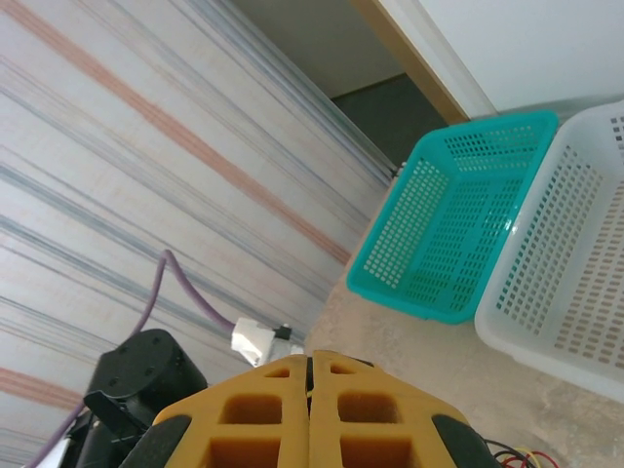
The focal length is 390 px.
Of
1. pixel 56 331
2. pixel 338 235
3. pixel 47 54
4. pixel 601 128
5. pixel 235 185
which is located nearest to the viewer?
pixel 601 128

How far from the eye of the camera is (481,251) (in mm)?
632

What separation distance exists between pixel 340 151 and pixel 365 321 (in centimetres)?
41.5

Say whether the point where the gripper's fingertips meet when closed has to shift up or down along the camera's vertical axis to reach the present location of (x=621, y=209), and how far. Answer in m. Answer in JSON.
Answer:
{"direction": "up", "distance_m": 0.064}

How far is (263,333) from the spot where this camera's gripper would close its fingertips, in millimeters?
172

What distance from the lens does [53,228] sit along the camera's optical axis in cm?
66.0

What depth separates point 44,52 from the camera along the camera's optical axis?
628mm

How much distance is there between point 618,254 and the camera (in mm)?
475

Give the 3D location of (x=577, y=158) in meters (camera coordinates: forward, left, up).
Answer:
(0.518, -0.365, 0.100)

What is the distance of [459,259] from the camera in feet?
2.154

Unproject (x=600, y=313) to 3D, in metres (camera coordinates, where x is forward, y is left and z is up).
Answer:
(0.456, -0.348, -0.098)

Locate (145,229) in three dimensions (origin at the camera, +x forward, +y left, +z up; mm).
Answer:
(735, 315, 4)

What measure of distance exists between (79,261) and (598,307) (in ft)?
2.609

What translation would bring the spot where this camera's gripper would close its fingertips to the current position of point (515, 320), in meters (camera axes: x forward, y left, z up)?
(0.378, -0.253, -0.076)

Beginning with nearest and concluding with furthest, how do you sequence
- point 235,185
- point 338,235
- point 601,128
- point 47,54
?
point 601,128, point 47,54, point 235,185, point 338,235

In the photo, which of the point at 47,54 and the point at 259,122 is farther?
the point at 259,122

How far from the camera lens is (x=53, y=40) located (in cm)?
63.2

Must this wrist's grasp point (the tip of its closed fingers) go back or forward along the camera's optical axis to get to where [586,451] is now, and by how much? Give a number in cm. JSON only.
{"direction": "forward", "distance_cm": 30.9}

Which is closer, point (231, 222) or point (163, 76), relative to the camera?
point (163, 76)

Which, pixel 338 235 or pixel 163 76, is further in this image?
pixel 338 235

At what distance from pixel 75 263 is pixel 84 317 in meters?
0.101

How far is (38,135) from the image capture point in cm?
63.6

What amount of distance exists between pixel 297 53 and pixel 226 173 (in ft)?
10.264

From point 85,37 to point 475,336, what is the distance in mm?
801

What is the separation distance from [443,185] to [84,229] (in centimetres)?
68.1

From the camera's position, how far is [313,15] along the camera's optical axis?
3.003 metres

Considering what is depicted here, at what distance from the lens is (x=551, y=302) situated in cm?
49.1
